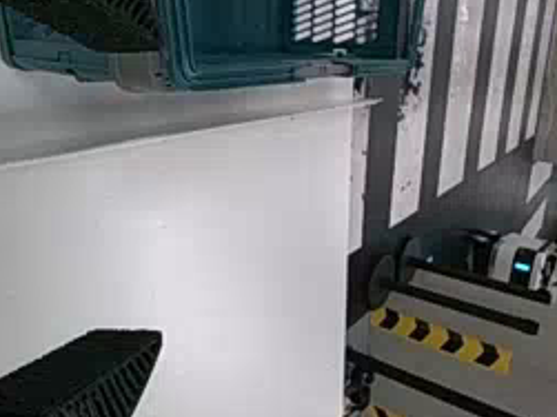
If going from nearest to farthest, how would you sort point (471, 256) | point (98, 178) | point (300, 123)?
point (98, 178) < point (300, 123) < point (471, 256)

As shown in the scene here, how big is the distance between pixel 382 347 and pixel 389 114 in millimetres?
1345

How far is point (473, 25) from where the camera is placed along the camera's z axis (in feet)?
10.26

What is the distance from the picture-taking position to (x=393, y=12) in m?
0.45

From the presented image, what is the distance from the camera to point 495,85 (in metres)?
3.86

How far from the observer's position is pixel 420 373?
2.64 meters

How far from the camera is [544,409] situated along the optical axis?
7.324 ft

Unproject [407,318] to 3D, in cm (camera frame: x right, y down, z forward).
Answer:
(73.6, 62.7, 269.2)

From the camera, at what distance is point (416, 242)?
3132mm

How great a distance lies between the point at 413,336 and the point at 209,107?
2.45m

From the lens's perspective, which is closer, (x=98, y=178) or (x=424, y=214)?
(x=98, y=178)

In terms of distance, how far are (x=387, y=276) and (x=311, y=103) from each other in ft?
7.43

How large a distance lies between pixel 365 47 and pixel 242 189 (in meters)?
0.20

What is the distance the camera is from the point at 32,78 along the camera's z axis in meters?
0.35

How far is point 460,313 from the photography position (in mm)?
2677

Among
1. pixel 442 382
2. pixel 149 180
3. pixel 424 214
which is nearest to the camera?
pixel 149 180

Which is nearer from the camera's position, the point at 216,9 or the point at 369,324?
the point at 216,9

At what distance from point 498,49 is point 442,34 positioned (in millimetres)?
1296

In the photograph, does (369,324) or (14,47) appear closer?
(14,47)

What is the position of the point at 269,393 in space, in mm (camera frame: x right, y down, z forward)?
(-10, 254, 675)

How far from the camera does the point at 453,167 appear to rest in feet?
11.26

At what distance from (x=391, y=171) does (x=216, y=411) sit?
2.16m

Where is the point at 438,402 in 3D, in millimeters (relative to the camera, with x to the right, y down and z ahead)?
(895, 1090, 2629)
